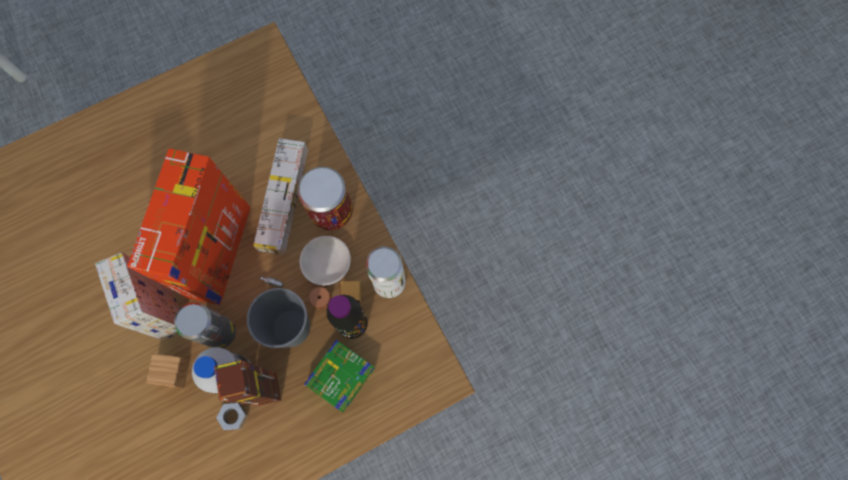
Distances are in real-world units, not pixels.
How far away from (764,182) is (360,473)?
1.289m

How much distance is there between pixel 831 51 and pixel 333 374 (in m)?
1.714

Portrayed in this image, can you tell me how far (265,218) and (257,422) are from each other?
32.5cm

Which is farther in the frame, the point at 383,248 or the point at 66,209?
the point at 66,209

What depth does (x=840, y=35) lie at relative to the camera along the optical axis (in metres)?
1.911

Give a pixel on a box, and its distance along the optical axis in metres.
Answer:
[281,197], 1.115 metres

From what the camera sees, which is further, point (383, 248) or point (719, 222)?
point (719, 222)

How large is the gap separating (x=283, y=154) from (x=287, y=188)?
0.062m

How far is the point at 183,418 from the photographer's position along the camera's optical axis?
1.055 m

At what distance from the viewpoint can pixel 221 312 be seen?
1.100 meters

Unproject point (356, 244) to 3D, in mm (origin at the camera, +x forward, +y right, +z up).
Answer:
(1128, -113, -8)

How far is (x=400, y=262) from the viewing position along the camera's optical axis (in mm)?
983

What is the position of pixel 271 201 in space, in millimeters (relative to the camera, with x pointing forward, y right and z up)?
(1114, -252, 64)

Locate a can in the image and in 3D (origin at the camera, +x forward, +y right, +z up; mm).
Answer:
[204, 326], at (959, -313, -123)

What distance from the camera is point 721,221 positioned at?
1.766m

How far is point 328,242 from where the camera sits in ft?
3.677

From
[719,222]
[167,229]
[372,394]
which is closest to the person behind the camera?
[167,229]

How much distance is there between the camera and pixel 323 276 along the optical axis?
1.110 m

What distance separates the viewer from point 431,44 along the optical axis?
1.920 meters
